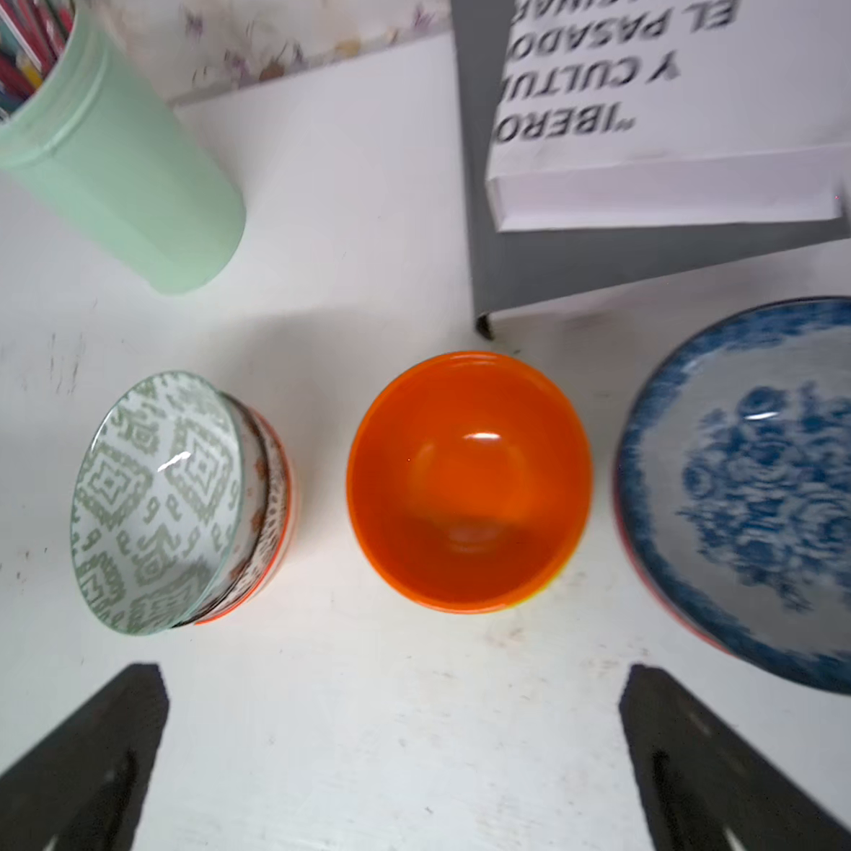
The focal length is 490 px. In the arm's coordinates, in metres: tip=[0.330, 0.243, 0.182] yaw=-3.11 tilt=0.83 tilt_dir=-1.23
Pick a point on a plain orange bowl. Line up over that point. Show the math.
Plain orange bowl: at (469, 464)
Where the gripper would land: (491, 626)
Error right in the picture ≈ -0.005 m
Error up in the picture ≈ 0.077 m
Picture right, in the arm's axes = (cos(yaw), sin(yaw)) = (cos(-3.11), sin(-3.11)) = (-1.000, -0.032)
Picture up, in the arm's axes = (-sin(yaw), cos(yaw)) = (0.032, -1.000)
Move = error right × picture right + error up × picture up = -0.005 × (-1.000, -0.032) + 0.077 × (0.032, -1.000) = (0.007, -0.077) m
Goal = tip + move = (0.330, 0.243) + (0.007, -0.077) = (0.337, 0.166) m
Length of the move = √(0.007² + (-0.077)²) = 0.077 m
Lined up already (within 0.02 m)? 0.077 ≥ 0.02, so no
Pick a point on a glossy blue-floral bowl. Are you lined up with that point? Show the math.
Glossy blue-floral bowl: at (844, 474)
Where the gripper would land: (491, 626)
Error right in the picture ≈ 0.144 m
Error up in the picture ≈ 0.057 m
Picture right, in the arm's axes = (cos(yaw), sin(yaw)) = (cos(-3.11), sin(-3.11)) = (-1.000, -0.032)
Picture up, in the arm's axes = (-sin(yaw), cos(yaw)) = (0.032, -1.000)
Move = error right × picture right + error up × picture up = 0.144 × (-1.000, -0.032) + 0.057 × (0.032, -1.000) = (-0.142, -0.062) m
Goal = tip + move = (0.330, 0.243) + (-0.142, -0.062) = (0.188, 0.181) m
Length of the move = √((-0.142)² + (-0.062)²) = 0.155 m
Lined up (within 0.02 m)? 0.155 ≥ 0.02, so no
